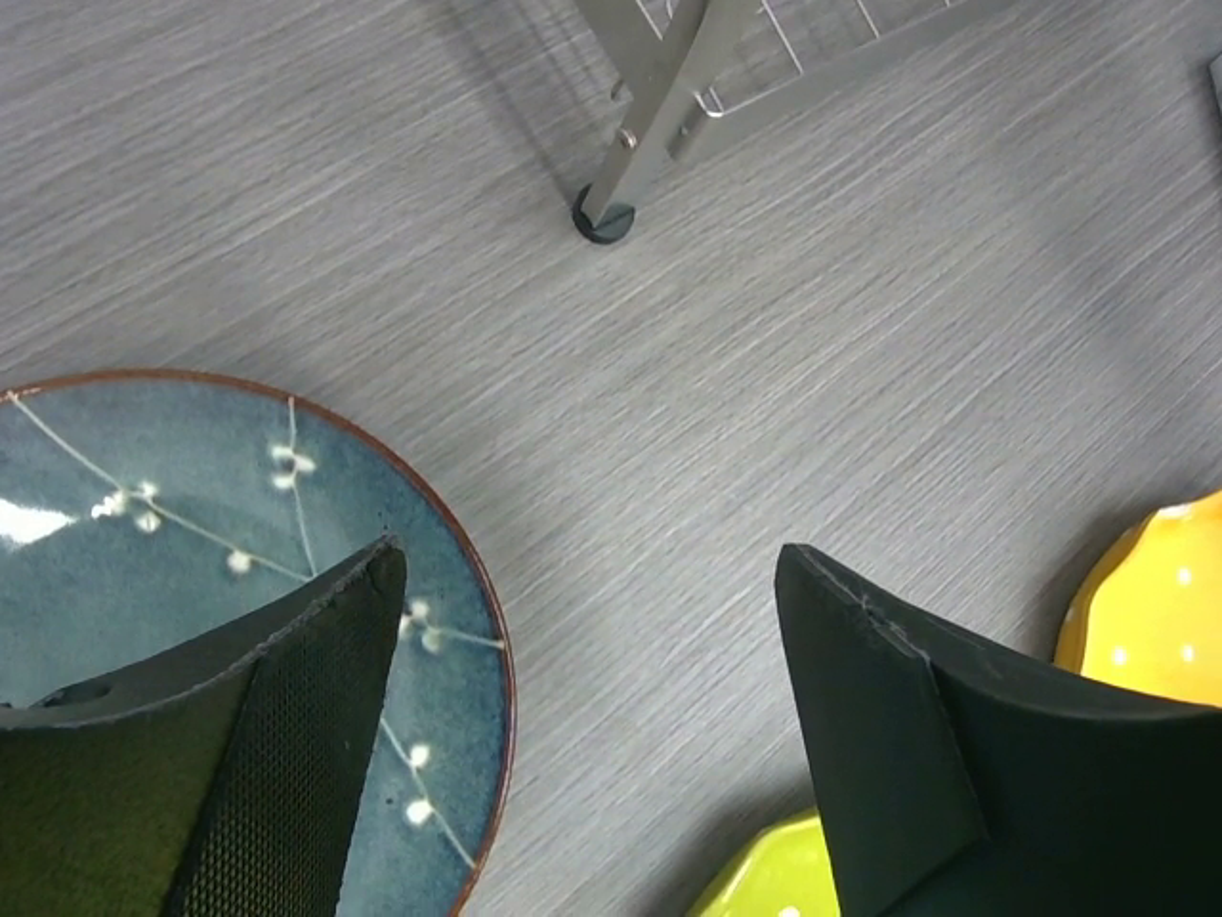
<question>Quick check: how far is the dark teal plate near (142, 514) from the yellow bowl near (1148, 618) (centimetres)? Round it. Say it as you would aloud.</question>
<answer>forty centimetres</answer>
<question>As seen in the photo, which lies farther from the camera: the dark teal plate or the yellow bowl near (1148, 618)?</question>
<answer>the yellow bowl</answer>
